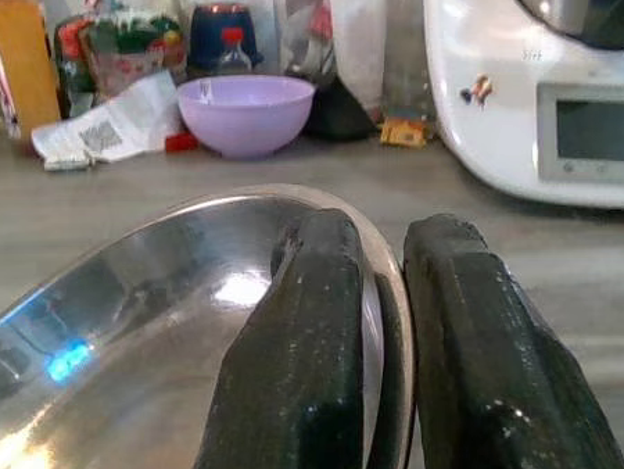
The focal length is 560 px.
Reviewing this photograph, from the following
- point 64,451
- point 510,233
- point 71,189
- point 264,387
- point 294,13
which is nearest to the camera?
point 264,387

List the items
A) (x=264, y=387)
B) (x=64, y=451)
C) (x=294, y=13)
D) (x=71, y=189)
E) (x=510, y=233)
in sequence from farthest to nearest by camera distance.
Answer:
(x=294, y=13) > (x=71, y=189) > (x=510, y=233) > (x=64, y=451) > (x=264, y=387)

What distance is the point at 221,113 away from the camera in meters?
0.501

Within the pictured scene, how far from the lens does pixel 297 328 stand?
0.067 meters

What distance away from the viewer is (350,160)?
530 mm

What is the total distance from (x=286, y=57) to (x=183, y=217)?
484 mm

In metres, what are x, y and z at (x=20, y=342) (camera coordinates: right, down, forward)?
(-0.098, 0.036, 0.191)

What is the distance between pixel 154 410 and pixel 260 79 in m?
0.473

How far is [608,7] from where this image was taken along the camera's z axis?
0.414 m

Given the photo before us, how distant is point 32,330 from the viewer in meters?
0.192

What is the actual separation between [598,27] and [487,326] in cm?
45.2

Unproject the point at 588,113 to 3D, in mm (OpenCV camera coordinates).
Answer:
(219, -96, 436)

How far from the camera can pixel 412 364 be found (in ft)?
0.258

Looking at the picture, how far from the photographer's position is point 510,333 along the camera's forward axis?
66 millimetres

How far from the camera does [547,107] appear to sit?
1.445ft

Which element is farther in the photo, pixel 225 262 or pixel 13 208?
pixel 13 208

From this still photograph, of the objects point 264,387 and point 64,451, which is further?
point 64,451

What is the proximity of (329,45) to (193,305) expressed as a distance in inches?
18.61

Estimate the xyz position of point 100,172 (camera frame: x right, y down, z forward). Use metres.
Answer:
(-0.189, -0.056, 0.505)

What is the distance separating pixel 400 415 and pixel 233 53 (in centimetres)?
59.0

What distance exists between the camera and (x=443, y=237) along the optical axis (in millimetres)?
87

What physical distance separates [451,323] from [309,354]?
18 millimetres

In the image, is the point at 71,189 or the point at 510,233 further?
the point at 71,189
